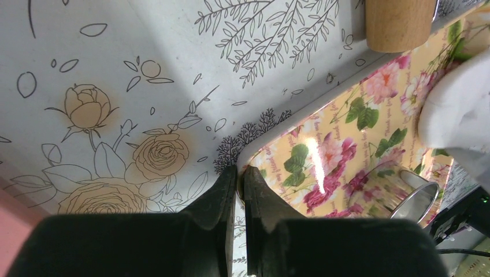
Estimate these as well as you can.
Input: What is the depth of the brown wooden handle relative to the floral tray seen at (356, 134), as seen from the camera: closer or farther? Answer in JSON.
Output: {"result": "closer"}
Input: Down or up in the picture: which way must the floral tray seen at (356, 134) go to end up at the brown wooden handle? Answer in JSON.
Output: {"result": "up"}
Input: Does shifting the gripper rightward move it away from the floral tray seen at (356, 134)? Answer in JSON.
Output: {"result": false}
